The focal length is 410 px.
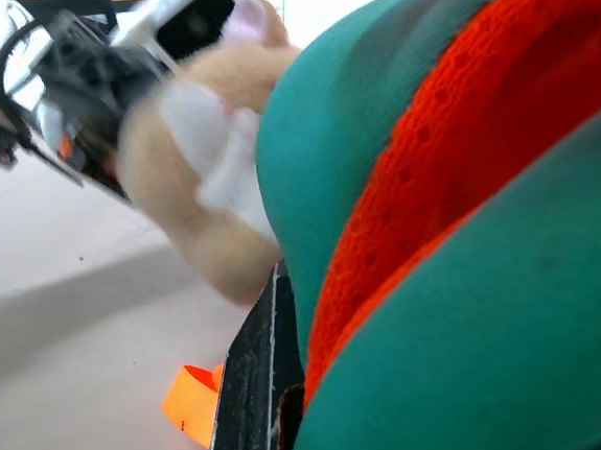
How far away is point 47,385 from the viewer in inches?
9.62

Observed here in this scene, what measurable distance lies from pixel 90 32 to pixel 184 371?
16.5cm

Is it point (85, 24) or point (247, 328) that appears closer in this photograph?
point (247, 328)

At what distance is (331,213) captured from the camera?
58 mm

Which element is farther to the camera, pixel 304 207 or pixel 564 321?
pixel 304 207

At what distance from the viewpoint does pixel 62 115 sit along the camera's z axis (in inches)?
6.58

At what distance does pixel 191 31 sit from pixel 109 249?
9.06 inches

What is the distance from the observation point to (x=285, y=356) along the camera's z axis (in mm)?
64

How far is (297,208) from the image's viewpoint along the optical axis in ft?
0.203

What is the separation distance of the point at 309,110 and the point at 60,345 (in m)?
0.280

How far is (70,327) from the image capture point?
28.1cm

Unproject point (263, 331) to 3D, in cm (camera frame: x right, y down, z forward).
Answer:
(-0.6, 1.8, 6.9)

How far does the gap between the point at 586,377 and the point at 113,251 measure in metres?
0.361

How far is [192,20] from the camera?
0.590 feet

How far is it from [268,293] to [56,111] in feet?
0.488

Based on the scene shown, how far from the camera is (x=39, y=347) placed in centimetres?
26.7

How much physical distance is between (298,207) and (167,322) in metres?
0.254

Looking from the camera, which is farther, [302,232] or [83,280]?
[83,280]

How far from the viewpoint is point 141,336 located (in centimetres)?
27.6

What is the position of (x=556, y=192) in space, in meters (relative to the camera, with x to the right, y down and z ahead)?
(0.028, -0.004, 0.045)

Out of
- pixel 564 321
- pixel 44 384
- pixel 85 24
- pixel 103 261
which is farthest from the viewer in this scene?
pixel 103 261

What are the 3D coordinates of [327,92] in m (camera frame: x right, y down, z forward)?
(0.004, -0.019, 0.060)

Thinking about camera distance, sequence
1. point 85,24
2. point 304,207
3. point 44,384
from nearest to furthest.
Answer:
point 304,207 → point 85,24 → point 44,384
